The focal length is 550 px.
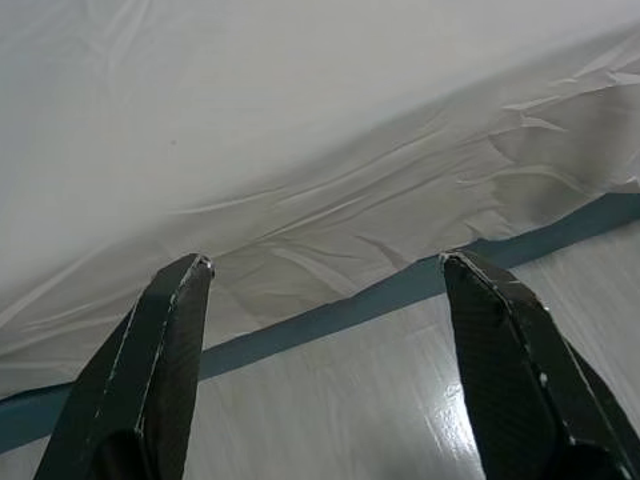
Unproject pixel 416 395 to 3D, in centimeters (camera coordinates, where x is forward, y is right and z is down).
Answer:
(70.3, 12.3, 20.0)

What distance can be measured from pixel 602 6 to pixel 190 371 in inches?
15.21

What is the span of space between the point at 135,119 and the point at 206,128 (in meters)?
0.059

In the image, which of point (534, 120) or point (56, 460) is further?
point (534, 120)

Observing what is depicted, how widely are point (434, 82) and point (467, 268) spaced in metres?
0.284

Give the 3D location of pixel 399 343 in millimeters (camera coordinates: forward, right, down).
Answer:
(711, 103, 135)

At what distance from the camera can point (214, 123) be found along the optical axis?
0.369 metres

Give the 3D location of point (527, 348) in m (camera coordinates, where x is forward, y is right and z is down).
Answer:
(0.078, 0.029, 0.015)

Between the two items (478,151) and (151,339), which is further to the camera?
(478,151)

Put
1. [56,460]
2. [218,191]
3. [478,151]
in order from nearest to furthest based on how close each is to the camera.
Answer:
[56,460]
[218,191]
[478,151]

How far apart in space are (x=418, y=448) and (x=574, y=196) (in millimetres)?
367

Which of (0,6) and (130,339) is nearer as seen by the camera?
(130,339)

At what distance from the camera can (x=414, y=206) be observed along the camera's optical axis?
418 millimetres

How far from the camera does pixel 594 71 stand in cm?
36.6

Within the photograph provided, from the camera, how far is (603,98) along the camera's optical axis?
1.251 feet

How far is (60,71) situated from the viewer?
414 mm

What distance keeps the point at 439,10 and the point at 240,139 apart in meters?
0.168

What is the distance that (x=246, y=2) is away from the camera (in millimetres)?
400

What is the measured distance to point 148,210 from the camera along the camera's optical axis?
0.362 meters

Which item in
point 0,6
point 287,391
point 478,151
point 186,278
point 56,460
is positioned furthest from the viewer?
point 287,391

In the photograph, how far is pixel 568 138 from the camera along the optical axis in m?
0.414

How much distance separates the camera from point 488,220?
508 mm
